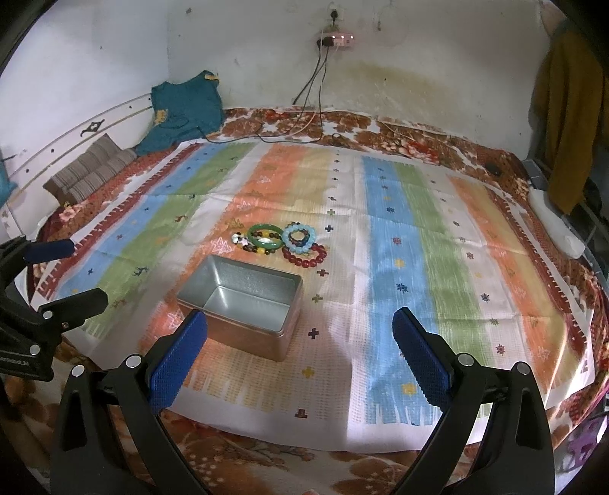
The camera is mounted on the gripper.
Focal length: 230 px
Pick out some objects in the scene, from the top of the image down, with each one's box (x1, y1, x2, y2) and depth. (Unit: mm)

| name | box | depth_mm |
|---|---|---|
| multicolored bead bracelet | [282, 222, 316, 254] | 420 |
| green bangle | [247, 224, 284, 249] | 422 |
| multicolored bead bracelet | [247, 224, 284, 250] | 436 |
| red bead bracelet | [282, 243, 327, 268] | 415 |
| rectangular metal tin | [177, 255, 303, 361] | 326 |

